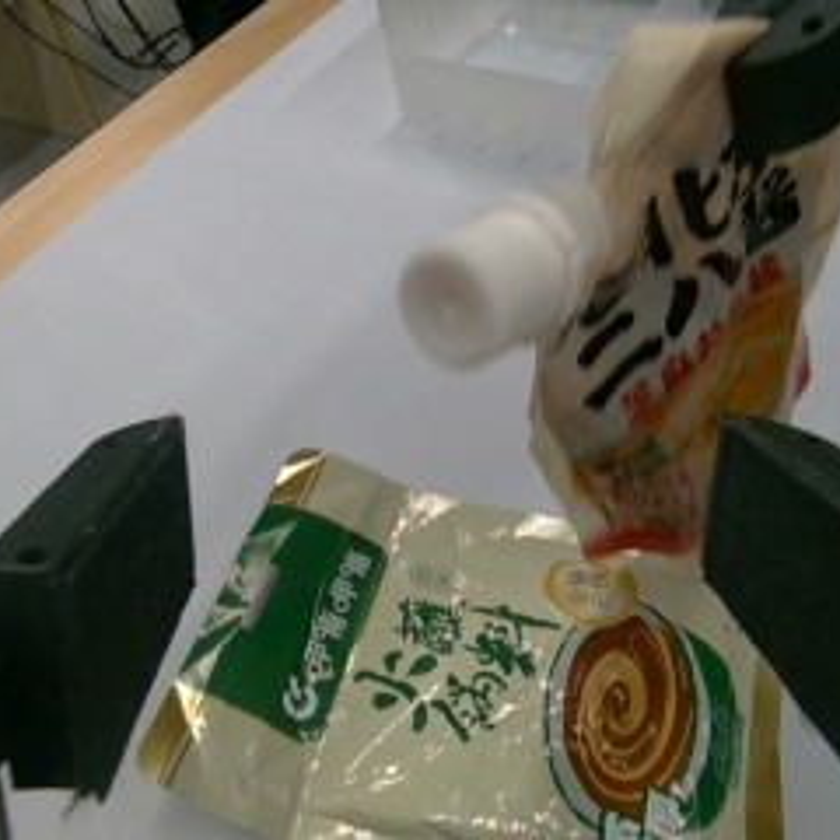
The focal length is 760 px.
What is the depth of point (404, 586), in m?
0.262
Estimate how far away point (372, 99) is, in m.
0.470
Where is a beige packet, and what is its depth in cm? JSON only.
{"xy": [453, 684], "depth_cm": 23.5}
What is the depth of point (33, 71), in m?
1.565
